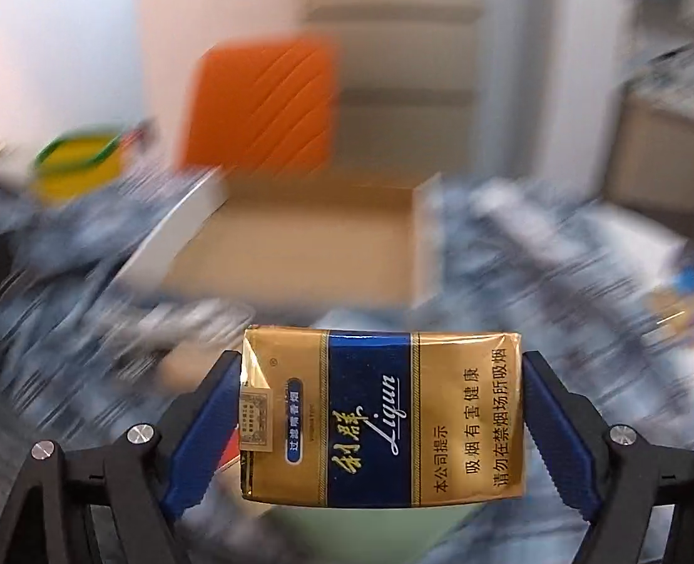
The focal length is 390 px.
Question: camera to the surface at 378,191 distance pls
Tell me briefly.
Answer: Looks like 391 millimetres.

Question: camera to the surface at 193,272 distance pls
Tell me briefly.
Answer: Looks like 338 millimetres.

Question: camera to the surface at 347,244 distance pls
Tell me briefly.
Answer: Looks like 363 millimetres.

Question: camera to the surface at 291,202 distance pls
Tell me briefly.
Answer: Looks like 414 millimetres.

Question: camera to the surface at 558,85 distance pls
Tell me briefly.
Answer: Looks like 946 millimetres.

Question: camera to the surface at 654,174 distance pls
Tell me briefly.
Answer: Looks like 1042 millimetres.

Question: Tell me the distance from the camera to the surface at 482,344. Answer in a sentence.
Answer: I'd estimate 109 millimetres.

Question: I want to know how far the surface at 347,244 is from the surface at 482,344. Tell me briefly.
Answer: roughly 263 millimetres

